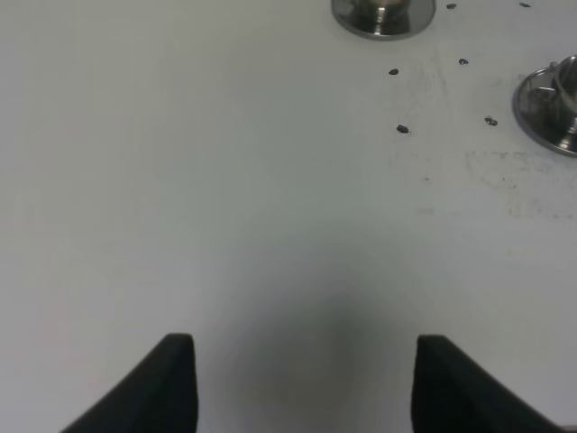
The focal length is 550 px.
Pick the farther one: the surface at (x=501, y=34) or the surface at (x=453, y=308). surface at (x=501, y=34)
Pick the farther one: the surface at (x=215, y=398) or the surface at (x=424, y=166). surface at (x=424, y=166)
Tell me the distance from the camera to the surface at (x=455, y=158). Report lengths in inches. Leave out the unit. 16
Based on this photo, what's the distance between the surface at (x=34, y=116) and the surface at (x=424, y=166) in inches? Leave out the unit. 11
Estimate depth: the surface at (x=34, y=116). Report lengths in inches. Leave out the unit. 16
